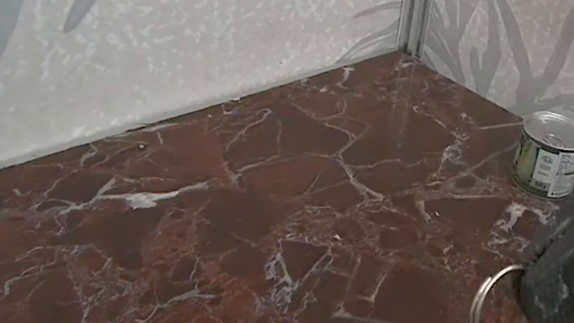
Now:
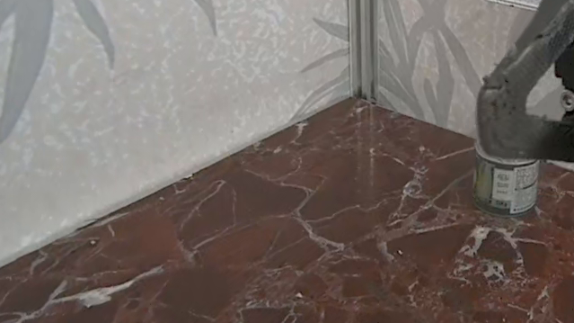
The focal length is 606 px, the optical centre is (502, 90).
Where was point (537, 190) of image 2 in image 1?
out of view
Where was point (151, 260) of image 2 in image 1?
[196, 174]
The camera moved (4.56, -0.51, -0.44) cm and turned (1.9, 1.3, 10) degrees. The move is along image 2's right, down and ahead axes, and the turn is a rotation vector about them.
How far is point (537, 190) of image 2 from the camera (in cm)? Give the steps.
Match in image 1: out of view, so can't triangulate
Estimated depth ≈ 68.6 cm
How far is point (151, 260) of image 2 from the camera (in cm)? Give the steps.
Match in image 1: (196, 174)
Lens distortion: small, but non-square pixels can throw off triangulation
Estimated depth ≈ 55.9 cm
